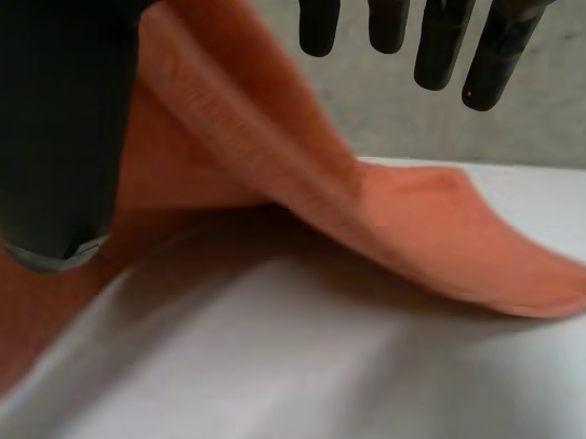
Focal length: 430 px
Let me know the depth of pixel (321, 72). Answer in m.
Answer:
0.698 m.
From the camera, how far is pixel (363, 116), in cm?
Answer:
68.5 cm.
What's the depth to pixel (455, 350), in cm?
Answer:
23.2 cm.
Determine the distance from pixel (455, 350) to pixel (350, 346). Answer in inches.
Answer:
2.2 in.
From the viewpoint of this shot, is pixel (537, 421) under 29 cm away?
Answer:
Yes.
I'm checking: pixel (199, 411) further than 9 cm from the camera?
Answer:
Yes.
